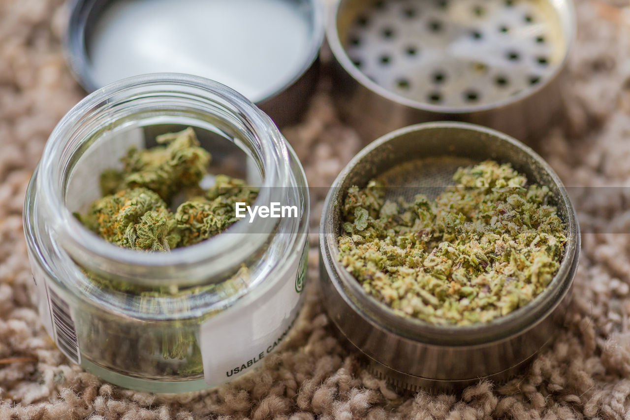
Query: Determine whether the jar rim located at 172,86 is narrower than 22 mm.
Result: no
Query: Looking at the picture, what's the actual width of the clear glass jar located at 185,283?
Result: approximately 60 mm
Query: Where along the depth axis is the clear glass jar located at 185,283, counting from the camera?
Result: approximately 220 mm
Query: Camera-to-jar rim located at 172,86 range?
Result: approximately 243 mm
